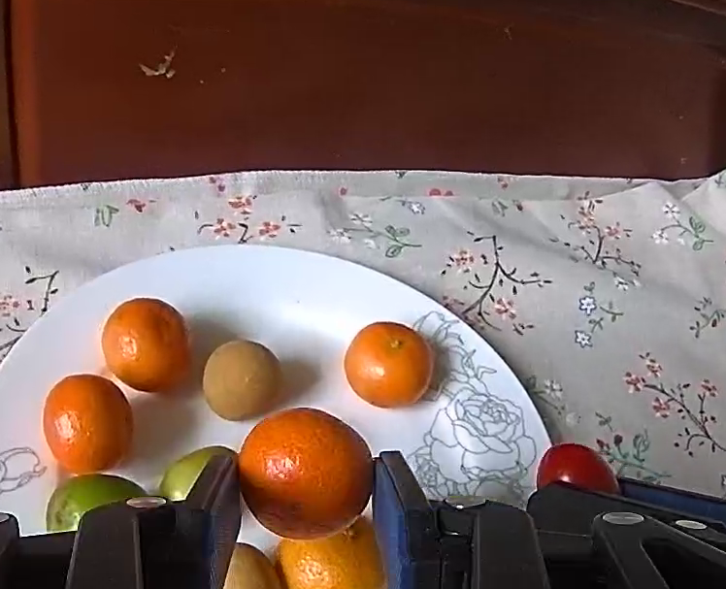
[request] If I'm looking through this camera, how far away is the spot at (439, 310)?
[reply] 30.6 centimeters
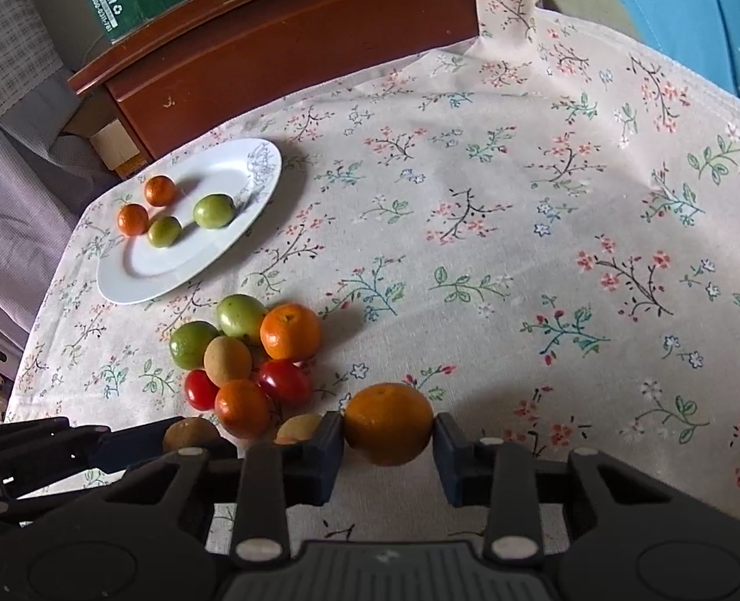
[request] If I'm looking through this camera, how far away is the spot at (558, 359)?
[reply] 18.9 centimeters
